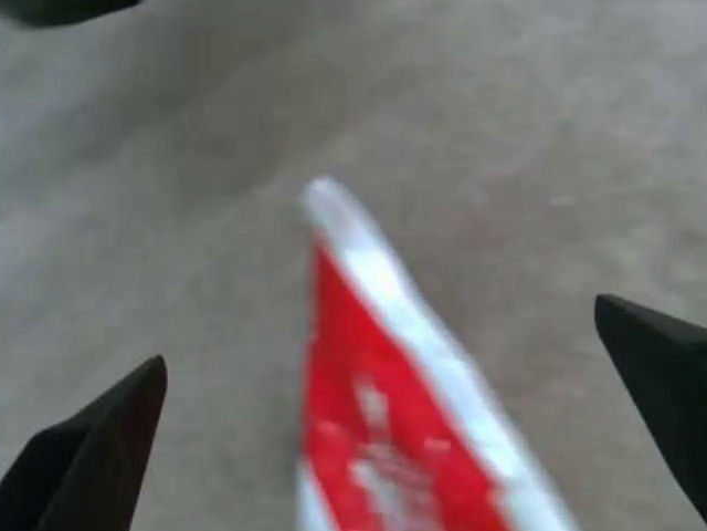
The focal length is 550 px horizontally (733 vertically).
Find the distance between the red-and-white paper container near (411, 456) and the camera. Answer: Around 7.0 inches.
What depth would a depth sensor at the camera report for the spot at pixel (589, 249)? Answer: Around 11.6 inches.
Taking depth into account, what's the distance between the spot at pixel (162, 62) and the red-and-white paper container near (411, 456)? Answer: Around 12.7 inches.
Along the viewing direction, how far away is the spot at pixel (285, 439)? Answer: Around 9.7 inches.
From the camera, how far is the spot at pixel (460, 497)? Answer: Around 6.4 inches.
